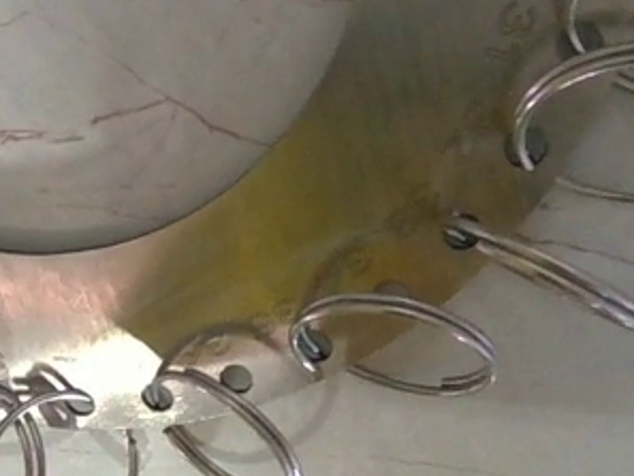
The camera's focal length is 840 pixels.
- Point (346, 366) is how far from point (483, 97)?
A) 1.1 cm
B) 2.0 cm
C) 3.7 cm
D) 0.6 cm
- C
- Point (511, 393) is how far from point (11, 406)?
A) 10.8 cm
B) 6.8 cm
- B
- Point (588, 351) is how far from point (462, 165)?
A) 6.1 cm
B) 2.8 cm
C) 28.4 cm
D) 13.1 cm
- B
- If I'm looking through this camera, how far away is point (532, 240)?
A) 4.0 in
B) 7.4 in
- A
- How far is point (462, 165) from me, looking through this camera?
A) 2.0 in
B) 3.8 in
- B
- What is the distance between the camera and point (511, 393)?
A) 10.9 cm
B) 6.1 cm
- A
